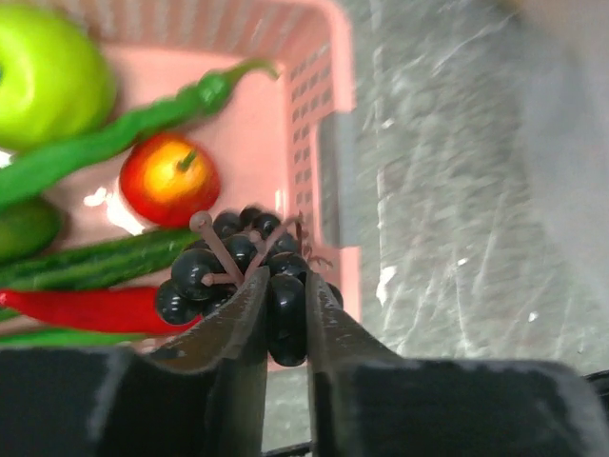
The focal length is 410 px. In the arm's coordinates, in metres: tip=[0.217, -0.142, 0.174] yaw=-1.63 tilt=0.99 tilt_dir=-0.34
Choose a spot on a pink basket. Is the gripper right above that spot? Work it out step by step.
Pink basket: at (277, 140)
Going straight down, the gripper lands at: (291, 279)
Error right in the image ≈ 0.043 m, ignoring height (the point only appears left of the landing spot because of the viewpoint)
Error up in the image ≈ 0.092 m
Image right, in the arm's axes = (cos(yaw), sin(yaw)) = (cos(-1.63), sin(-1.63)) = (-0.059, -0.998)
Image up, in the arm's axes = (-sin(yaw), cos(yaw)) = (0.998, -0.059)
Move = error right · image right + error up · image up = 0.043 · (-0.059, -0.998) + 0.092 · (0.998, -0.059) = (0.089, -0.048) m
New position = tip + move = (0.217, -0.142) + (0.089, -0.048) = (0.306, -0.190) m
Distance to move = √(0.089² + (-0.048)²) = 0.101 m
Lined up (within 0.02 m)? 0.101 ≥ 0.02, so no
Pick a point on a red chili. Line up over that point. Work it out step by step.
Red chili: at (111, 309)
Going straight down, the gripper lands at: (291, 279)
Error right in the image ≈ -0.064 m
Error up in the image ≈ -0.024 m
Image right, in the arm's axes = (cos(yaw), sin(yaw)) = (cos(-1.63), sin(-1.63)) = (-0.059, -0.998)
Image up, in the arm's axes = (-sin(yaw), cos(yaw)) = (0.998, -0.059)
Move = error right · image right + error up · image up = -0.064 · (-0.059, -0.998) + (-0.024) · (0.998, -0.059) = (-0.020, 0.065) m
New position = tip + move = (0.217, -0.142) + (-0.020, 0.065) = (0.197, -0.077) m
Distance to move = √((-0.020)² + 0.065²) = 0.068 m
Lined up before moving (within 0.02 m)? 0.068 ≥ 0.02, so no
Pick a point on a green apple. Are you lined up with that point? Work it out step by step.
Green apple: at (19, 71)
Going straight down, the gripper lands at: (291, 279)
Error right in the image ≈ -0.105 m
Error up in the image ≈ 0.092 m
Image right, in the arm's axes = (cos(yaw), sin(yaw)) = (cos(-1.63), sin(-1.63)) = (-0.059, -0.998)
Image up, in the arm's axes = (-sin(yaw), cos(yaw)) = (0.998, -0.059)
Move = error right · image right + error up · image up = -0.105 · (-0.059, -0.998) + 0.092 · (0.998, -0.059) = (0.098, 0.099) m
New position = tip + move = (0.217, -0.142) + (0.098, 0.099) = (0.315, -0.043) m
Distance to move = √(0.098² + 0.099²) = 0.139 m
Lined up (within 0.02 m)? 0.139 ≥ 0.02, so no
